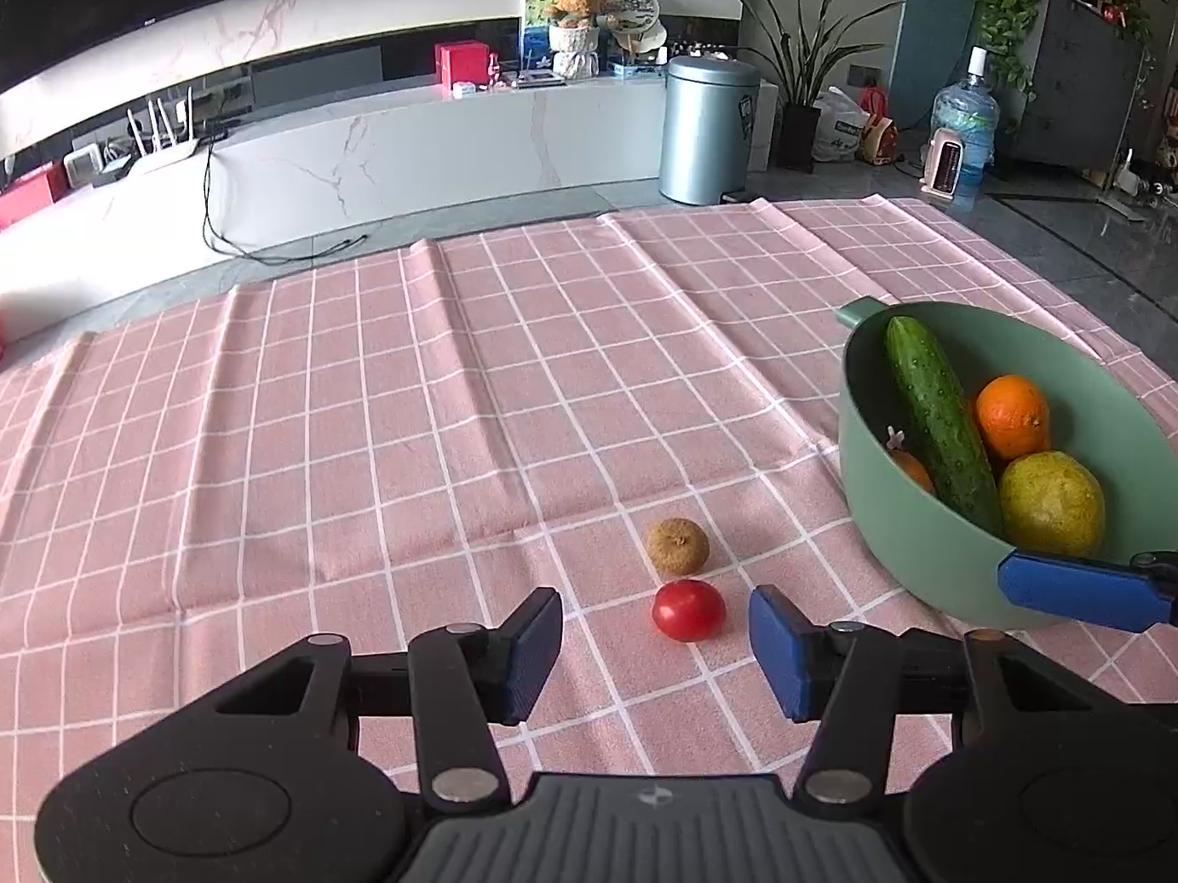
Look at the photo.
> To put the yellow-green fruit at (x=1050, y=493) at the image centre by turning the camera, should the camera turn left or right?
right
> Using column numbers that increase to the right, is the column of the brown fruit at (x=676, y=543) the bigger number compared with the cucumber at (x=946, y=432)?
no
> If this photo were flipped top-to-bottom, on which side would the yellow-green fruit at (x=1050, y=493) appear, right or left?
right
> If I'm facing the camera, should I look to my left or right of the small red fruit at (x=691, y=609) to find the cucumber at (x=946, y=432)?
left
